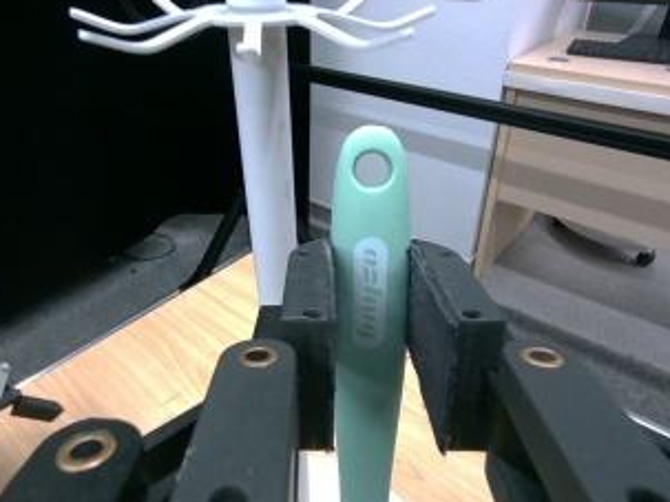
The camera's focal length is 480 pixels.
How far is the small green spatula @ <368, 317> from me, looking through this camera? 11.0 centimeters
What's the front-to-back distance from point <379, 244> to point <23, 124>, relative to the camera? 122.1 centimeters
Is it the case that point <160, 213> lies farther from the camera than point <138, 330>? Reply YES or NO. YES
